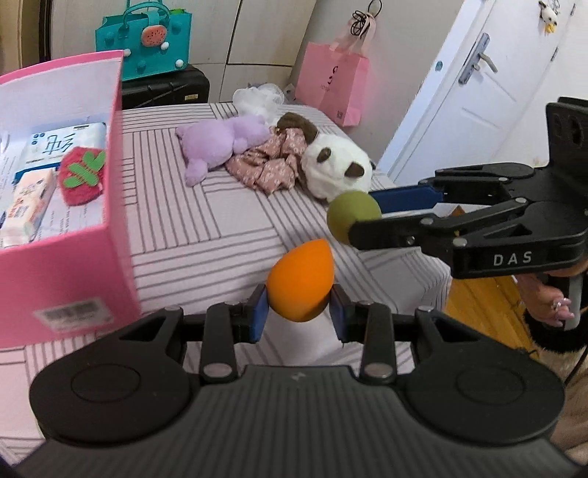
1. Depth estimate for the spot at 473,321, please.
1.118 m or so.
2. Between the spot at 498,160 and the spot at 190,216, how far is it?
It's about 1.693 m.
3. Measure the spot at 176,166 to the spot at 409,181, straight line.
I get 1.030 m.
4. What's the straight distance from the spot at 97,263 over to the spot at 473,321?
Straight line: 1.491 m.
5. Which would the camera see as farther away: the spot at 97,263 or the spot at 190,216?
I think the spot at 190,216.
